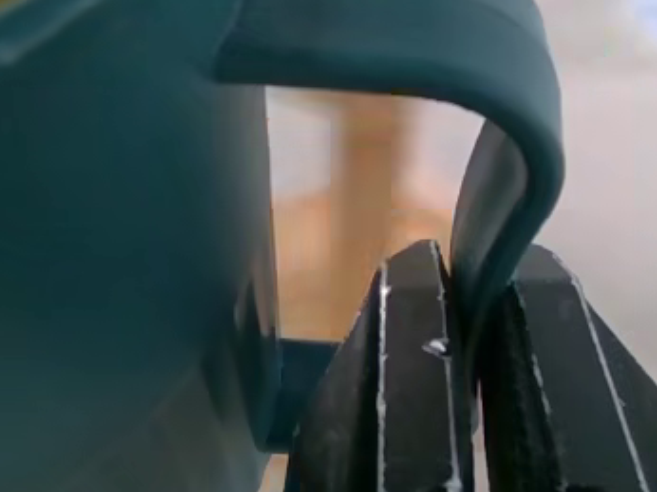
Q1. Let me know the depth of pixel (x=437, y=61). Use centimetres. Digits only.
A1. 6.0

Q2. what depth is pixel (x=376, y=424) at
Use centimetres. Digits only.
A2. 6.4

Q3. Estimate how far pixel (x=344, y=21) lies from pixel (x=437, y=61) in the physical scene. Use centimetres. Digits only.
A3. 0.8

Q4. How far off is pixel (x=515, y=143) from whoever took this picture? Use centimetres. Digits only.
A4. 6.4

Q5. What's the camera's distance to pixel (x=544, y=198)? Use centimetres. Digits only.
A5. 6.6

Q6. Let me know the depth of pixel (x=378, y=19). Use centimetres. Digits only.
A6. 6.1

